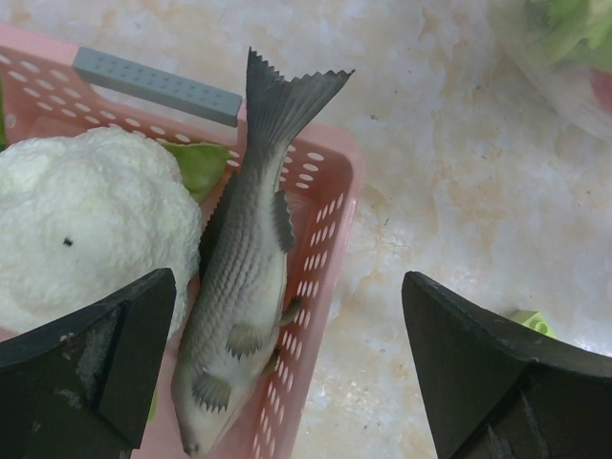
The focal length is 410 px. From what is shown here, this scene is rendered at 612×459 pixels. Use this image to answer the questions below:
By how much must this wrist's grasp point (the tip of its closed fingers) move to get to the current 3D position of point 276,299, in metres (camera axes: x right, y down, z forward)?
(-0.006, 0.014, 0.044)

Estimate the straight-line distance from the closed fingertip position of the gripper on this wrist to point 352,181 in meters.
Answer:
0.068

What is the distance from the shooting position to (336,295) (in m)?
0.270

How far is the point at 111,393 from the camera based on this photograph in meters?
0.095

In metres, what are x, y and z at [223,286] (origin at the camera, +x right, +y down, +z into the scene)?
(-0.041, 0.028, 0.200)

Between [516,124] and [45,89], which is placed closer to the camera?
[45,89]

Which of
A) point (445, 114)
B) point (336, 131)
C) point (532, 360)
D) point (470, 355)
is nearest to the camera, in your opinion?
point (532, 360)

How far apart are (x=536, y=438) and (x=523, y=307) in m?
0.243

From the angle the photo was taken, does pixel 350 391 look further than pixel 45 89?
Yes

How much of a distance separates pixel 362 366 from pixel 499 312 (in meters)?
0.101

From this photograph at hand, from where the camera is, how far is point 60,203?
0.555 ft

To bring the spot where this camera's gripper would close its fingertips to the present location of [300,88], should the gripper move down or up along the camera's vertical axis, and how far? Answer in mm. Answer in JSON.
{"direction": "up", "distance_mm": 77}

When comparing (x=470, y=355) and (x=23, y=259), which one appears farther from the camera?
(x=23, y=259)

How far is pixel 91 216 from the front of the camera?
17.1cm

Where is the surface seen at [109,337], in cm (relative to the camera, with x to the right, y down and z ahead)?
(-4.6, 2.5, 9.4)

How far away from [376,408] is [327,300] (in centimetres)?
11.8

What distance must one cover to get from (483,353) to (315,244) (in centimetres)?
15.1

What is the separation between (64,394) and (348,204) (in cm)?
14.0

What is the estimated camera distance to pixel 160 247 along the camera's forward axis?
7.64 inches

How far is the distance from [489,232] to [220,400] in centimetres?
20.7

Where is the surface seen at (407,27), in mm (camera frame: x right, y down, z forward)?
(74, -149, 306)

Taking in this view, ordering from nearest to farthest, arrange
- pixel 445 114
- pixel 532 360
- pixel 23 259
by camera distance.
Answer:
pixel 532 360
pixel 23 259
pixel 445 114

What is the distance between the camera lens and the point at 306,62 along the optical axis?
0.291 meters

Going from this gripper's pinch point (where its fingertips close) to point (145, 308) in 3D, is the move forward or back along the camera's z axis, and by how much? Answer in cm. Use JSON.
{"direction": "back", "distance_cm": 3.0}

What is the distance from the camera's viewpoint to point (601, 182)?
30.9 cm

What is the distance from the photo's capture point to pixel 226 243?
19.9 centimetres

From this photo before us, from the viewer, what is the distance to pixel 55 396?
0.238 feet
